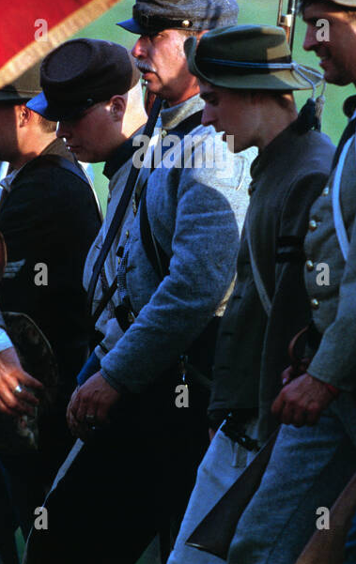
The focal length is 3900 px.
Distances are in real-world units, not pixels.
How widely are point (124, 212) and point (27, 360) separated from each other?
1.01 metres

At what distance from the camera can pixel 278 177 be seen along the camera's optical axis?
12526 millimetres

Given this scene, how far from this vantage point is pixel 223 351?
1258cm

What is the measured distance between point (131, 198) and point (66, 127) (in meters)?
0.47

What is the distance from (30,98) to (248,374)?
2654 millimetres

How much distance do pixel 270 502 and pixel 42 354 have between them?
174cm

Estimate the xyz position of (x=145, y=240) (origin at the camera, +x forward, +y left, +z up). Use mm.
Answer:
(13547, 114, 144)

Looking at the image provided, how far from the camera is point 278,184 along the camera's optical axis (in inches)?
492

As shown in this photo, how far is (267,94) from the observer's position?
12.8 meters

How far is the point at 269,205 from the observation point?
1249cm

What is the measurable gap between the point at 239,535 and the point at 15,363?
3.66ft

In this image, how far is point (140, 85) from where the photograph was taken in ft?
49.7

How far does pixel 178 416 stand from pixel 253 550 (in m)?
2.03

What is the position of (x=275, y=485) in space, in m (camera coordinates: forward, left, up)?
(11.59, -0.29, -0.61)

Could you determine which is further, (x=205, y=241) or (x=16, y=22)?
(x=205, y=241)

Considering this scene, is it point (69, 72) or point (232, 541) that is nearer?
point (232, 541)

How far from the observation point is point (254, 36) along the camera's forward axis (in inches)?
499

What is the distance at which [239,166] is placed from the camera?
13486 mm

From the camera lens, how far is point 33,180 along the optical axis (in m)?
14.3

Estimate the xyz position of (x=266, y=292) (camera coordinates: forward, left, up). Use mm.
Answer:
(12378, -280, -33)
